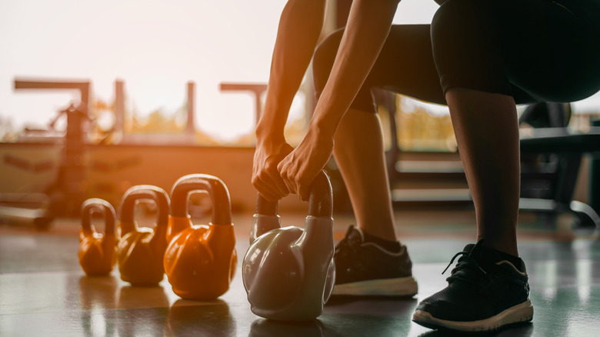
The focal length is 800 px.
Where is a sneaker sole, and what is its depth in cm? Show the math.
Position in the image: (478, 325)
Edges: (412, 321), (532, 315)
Span in the image = √((532 − 412)² + (321 − 315)²) = 120 px
Physical span ≈ 22.3 cm
Distance = focal length × physical span / span in the image = 800 × 22.3 / 120 = 148.7 cm
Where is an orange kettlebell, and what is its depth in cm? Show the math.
Position in the image: (201, 243)
Edges: (201, 174), (201, 298)
Span in the image = 298 − 174 = 124 px
Physical span ≈ 26.9 cm
Distance = focal length × physical span / span in the image = 800 × 26.9 / 124 = 173.5 cm
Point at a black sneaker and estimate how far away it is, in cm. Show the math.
Position in the image: (478, 294)
Edges: (412, 317), (526, 278)
Span in the image = √((526 − 412)² + (317 − 278)²) = 120 px
Physical span ≈ 22.6 cm
Distance = focal length × physical span / span in the image = 800 × 22.6 / 120 = 150.7 cm
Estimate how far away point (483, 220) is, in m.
1.53
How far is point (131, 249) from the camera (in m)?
1.92
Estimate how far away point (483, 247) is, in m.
1.53
